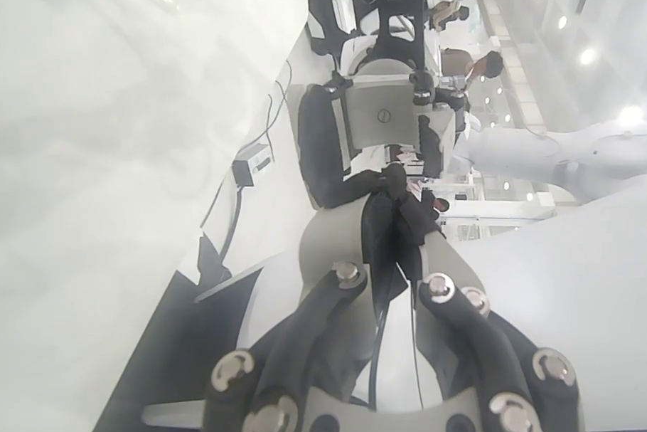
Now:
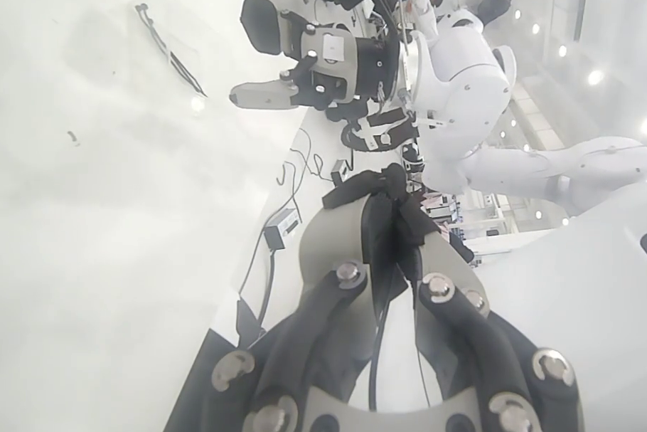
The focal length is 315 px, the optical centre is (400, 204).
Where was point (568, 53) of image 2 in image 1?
[567, 26]
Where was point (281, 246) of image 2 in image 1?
[250, 184]
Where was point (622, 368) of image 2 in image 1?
[630, 366]
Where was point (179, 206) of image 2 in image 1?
[140, 123]
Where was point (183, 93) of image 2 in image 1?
out of view
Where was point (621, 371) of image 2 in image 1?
[629, 369]
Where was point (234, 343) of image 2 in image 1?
[196, 282]
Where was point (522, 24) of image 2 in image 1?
out of view
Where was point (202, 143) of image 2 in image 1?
[174, 45]
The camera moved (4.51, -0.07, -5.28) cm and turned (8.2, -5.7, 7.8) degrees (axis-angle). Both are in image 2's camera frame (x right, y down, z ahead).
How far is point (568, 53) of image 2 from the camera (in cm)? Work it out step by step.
Same point in image 1: (567, 26)
Lens distortion: small
With the camera's turn undone = (567, 26) rotated by (-8.2, 5.7, -7.8) degrees = (572, 52)
Disparity in x = 572 - 568 = 4 px, too small to triangulate
Estimated depth ≈ 521.3 cm
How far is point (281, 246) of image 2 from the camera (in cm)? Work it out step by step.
Same point in image 1: (250, 184)
Lens distortion: small
With the camera's turn undone = (250, 184) rotated by (-8.2, 5.7, -7.8) degrees = (288, 247)
Disparity in x = 288 - 281 = 7 px, too small to triangulate
Estimated depth ≈ 153.8 cm
